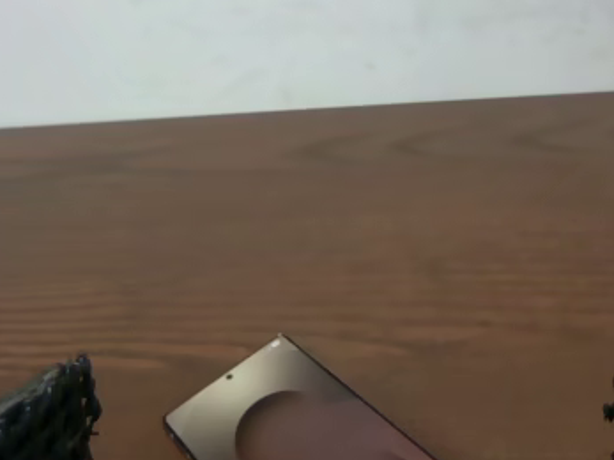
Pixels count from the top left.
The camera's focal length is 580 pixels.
Up or down, in the image from the gripper's camera, to point the fingers at the phone at (x=294, y=450)?
(A) down
(B) up
Answer: (A) down
Relative to the gripper, is the phone at (x=294, y=450) on the left?
(A) No
(B) Yes
Answer: (B) Yes
tcp to the phone at (x=294, y=450) along the approach axis, how far
(A) 17.7 cm
(B) 11.1 cm
(C) 6.9 cm
Answer: (B) 11.1 cm
